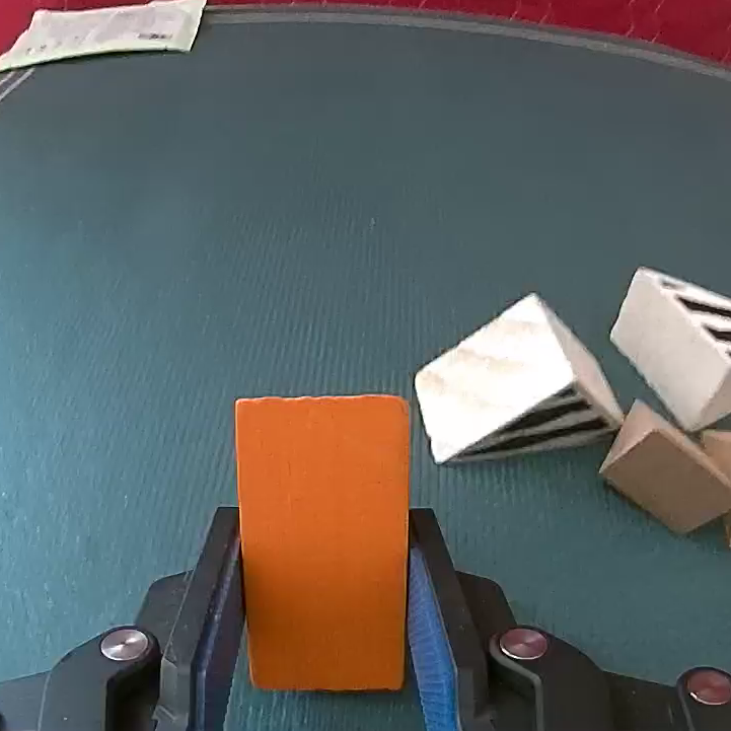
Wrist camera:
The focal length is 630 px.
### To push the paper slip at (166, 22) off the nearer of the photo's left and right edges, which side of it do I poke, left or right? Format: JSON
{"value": "right"}

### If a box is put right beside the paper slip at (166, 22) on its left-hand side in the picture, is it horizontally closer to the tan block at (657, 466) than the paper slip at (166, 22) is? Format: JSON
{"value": "no"}

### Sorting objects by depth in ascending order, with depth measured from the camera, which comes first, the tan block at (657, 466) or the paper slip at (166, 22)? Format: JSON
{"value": "the tan block"}

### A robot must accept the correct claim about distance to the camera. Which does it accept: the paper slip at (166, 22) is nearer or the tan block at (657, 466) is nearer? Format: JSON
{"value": "the tan block is nearer"}

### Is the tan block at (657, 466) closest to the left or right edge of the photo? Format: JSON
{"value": "right"}

